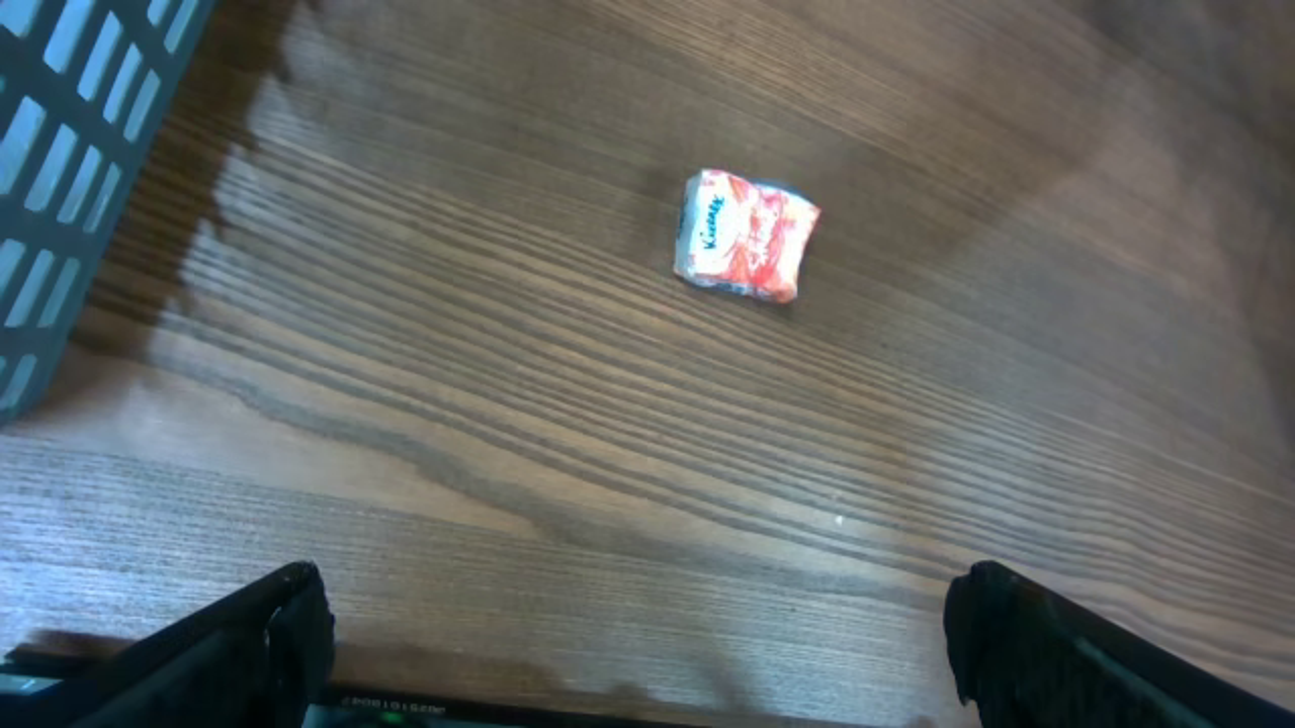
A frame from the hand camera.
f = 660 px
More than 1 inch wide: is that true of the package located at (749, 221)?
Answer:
yes
